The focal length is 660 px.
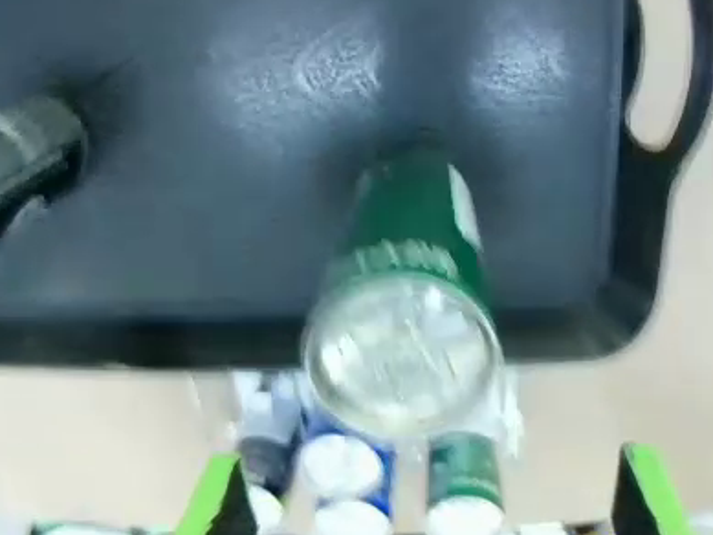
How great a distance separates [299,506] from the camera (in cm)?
60.2

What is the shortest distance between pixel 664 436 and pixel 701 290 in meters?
0.145

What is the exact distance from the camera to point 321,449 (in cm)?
39.4

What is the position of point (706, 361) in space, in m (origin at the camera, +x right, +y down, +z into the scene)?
(0.288, 0.080, 0.497)

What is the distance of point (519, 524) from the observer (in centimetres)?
58.6

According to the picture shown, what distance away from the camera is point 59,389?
0.582 meters

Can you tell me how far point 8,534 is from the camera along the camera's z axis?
2.035 meters

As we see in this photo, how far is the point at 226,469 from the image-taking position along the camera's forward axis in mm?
127

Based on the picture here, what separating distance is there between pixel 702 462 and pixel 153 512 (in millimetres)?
538

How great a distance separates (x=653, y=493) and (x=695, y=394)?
469mm

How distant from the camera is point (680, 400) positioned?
1.684ft

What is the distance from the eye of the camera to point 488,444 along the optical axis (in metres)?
0.451

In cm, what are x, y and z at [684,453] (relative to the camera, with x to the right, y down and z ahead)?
(29.1, 17.1, 53.5)

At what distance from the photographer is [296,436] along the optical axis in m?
0.489

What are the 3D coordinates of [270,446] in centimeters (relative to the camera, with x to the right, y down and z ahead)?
(-6.5, 12.9, 47.3)
